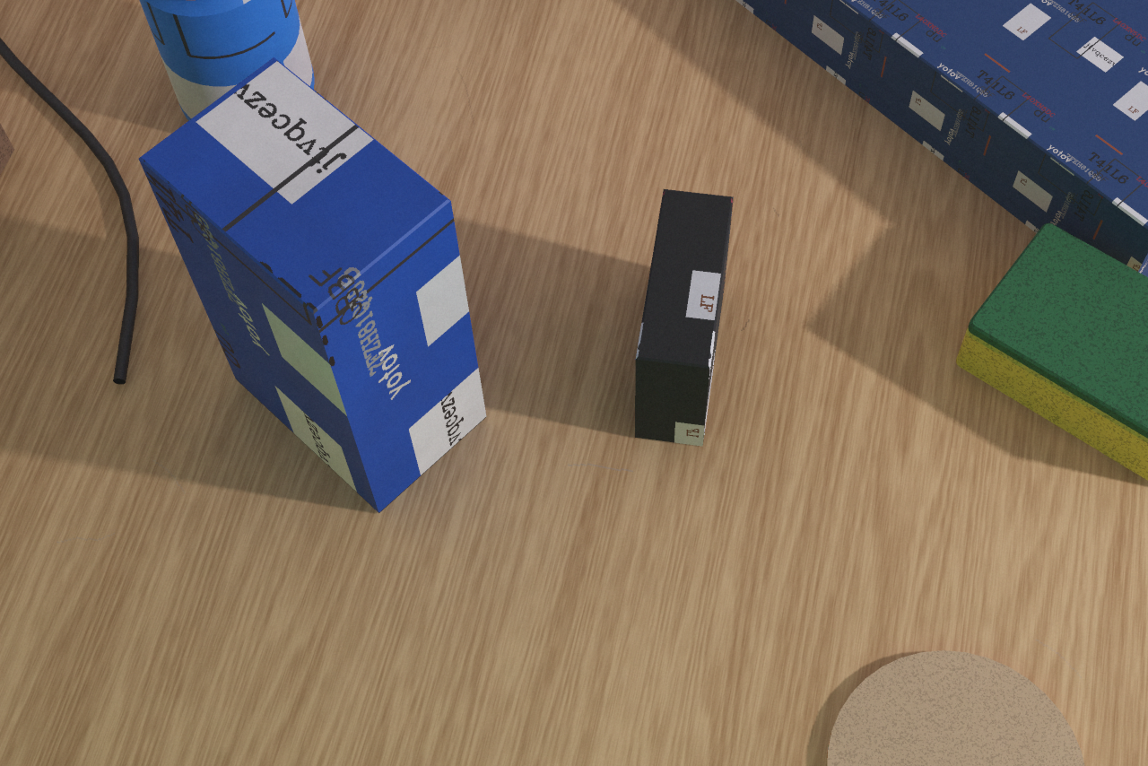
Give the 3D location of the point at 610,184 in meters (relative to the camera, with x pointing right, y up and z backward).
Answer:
(0.017, 0.092, -0.734)

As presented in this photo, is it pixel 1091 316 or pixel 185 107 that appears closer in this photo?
pixel 1091 316

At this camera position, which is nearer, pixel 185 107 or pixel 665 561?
pixel 665 561

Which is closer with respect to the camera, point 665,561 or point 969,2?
point 665,561

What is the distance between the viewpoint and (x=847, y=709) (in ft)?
1.986

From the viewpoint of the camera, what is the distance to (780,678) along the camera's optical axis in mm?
616

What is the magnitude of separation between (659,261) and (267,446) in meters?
0.185

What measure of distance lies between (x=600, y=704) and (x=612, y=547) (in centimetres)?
6.6

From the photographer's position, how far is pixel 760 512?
65.1cm

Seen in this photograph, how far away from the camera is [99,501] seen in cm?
66.2

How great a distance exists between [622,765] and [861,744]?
0.297ft

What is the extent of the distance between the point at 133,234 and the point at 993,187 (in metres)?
0.391

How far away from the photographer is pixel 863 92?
29.50 inches

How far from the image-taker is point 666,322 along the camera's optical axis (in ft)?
2.025

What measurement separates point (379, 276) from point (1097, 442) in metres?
0.312

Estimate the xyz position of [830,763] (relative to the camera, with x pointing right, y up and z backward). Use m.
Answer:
(0.096, -0.143, -0.596)

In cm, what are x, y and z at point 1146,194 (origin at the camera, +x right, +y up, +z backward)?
(23.9, 7.9, -66.0)

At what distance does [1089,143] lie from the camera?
0.673 metres

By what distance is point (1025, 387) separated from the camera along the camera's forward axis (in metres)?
0.659

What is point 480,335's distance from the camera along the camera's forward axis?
696 millimetres

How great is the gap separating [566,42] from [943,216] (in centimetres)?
20.2
